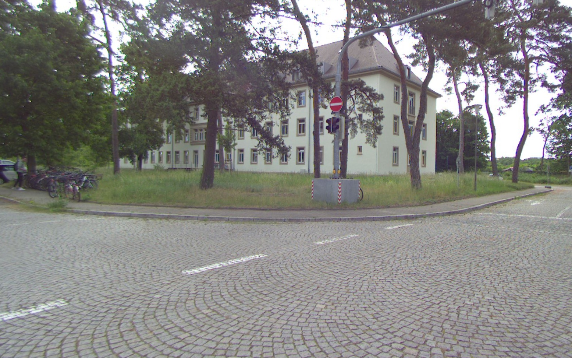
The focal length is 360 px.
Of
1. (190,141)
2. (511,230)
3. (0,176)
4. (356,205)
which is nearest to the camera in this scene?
(511,230)

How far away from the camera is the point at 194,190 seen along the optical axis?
1670cm

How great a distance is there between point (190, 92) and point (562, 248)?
38.2ft

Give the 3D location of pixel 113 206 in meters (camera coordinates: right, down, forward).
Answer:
(-5.88, 0.89, 12.90)

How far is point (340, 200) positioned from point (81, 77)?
18674 millimetres

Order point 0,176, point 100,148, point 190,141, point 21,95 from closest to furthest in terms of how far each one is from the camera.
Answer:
point 21,95, point 0,176, point 100,148, point 190,141

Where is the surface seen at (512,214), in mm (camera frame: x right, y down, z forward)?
(7698, 1163, 11802)

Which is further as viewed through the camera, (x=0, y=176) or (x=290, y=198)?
(x=0, y=176)

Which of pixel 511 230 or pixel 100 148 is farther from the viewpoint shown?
pixel 100 148

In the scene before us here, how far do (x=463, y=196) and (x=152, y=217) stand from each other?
1478cm

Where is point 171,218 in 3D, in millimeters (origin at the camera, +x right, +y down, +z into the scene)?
(-3259, 1092, 10742)

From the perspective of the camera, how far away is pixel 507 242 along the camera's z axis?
23.3 ft

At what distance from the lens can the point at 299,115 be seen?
46070 millimetres

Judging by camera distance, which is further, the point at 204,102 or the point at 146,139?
the point at 146,139

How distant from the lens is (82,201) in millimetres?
14720

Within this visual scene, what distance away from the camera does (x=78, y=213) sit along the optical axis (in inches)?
466

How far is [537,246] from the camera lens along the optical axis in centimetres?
674

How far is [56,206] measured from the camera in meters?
13.0

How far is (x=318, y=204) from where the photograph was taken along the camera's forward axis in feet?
43.5

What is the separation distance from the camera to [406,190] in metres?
17.1

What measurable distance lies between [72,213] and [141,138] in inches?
1558

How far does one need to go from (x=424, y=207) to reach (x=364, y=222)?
4.74 metres

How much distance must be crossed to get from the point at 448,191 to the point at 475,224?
1021cm
